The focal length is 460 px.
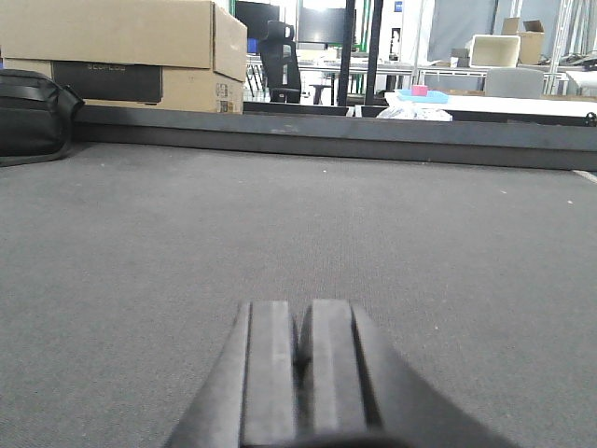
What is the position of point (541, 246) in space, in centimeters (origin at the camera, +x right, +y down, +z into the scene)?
(29.1, 4.4, 55.5)

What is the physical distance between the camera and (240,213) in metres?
0.631

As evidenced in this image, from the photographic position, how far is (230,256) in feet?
1.663

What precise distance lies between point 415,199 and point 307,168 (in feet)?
0.754

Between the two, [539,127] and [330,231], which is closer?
[330,231]

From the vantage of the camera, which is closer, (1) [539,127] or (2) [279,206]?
(2) [279,206]

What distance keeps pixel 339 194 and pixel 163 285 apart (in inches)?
13.66

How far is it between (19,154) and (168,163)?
0.282m

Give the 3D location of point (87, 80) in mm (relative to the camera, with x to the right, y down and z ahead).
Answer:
(-438, -269, 969)

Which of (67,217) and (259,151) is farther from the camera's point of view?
(259,151)

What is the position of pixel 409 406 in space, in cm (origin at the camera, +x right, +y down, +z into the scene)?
(1.8, 3.2, 7.5)

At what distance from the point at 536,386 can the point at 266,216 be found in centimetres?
38.0

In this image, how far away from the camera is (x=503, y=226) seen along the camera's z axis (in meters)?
0.612

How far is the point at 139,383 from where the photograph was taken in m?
0.321

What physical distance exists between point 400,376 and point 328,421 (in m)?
0.018

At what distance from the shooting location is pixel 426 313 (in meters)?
0.413

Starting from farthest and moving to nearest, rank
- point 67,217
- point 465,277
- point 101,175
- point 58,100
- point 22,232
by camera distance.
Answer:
point 58,100, point 101,175, point 67,217, point 22,232, point 465,277

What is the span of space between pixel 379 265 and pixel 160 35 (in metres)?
0.692

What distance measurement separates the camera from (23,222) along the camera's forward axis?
1.903 feet

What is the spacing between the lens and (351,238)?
22.05 inches

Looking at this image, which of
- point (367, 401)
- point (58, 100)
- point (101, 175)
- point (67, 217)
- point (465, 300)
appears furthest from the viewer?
point (58, 100)

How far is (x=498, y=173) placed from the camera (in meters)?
0.851

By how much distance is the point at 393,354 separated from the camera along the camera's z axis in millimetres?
93
